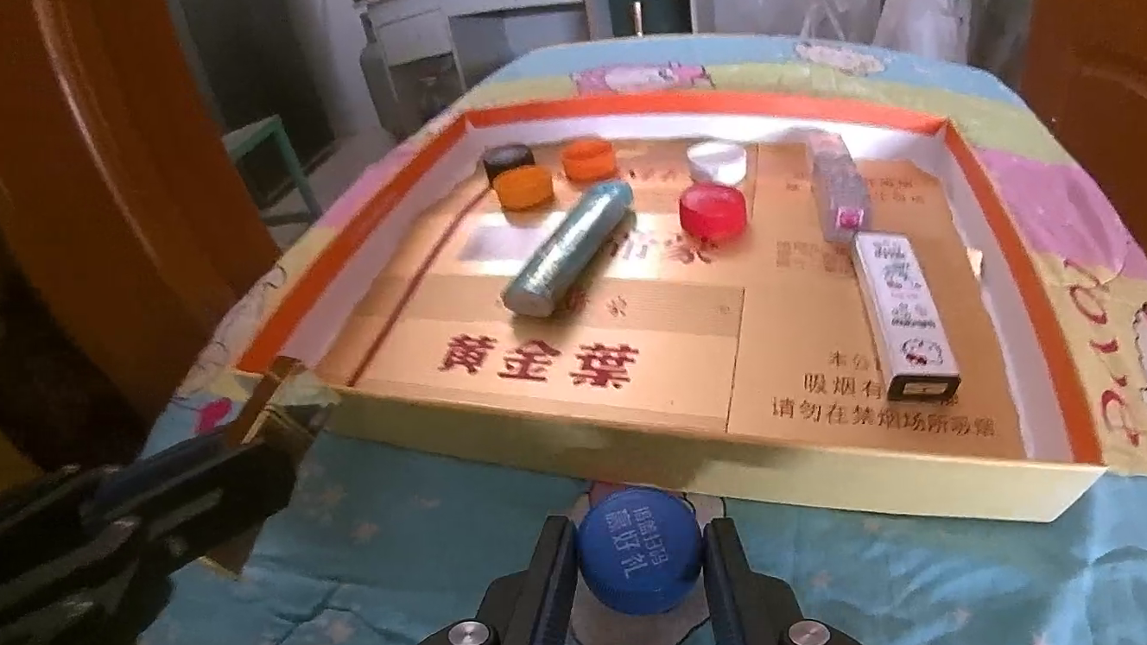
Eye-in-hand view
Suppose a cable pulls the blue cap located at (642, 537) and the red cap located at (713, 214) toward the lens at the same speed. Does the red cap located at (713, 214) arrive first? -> no
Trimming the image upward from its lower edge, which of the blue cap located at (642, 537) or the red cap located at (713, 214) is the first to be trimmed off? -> the blue cap
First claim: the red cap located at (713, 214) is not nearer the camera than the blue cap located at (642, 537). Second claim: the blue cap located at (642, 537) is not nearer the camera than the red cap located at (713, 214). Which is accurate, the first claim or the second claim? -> the first claim
